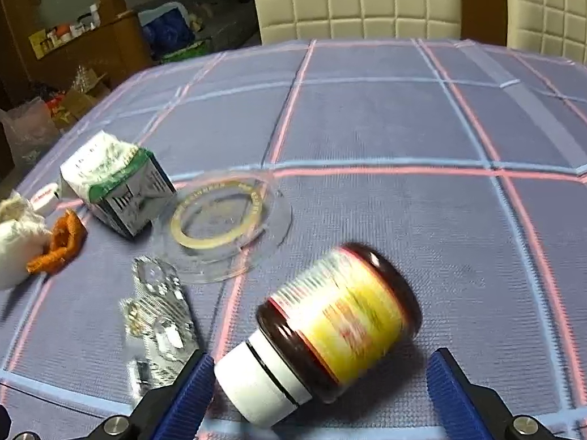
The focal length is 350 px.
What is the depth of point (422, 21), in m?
0.519
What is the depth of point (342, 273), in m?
0.112
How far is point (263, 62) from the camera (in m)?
0.402
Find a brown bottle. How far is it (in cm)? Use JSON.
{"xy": [336, 319], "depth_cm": 10.3}
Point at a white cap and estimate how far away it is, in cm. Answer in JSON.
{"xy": [257, 380], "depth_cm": 9.9}
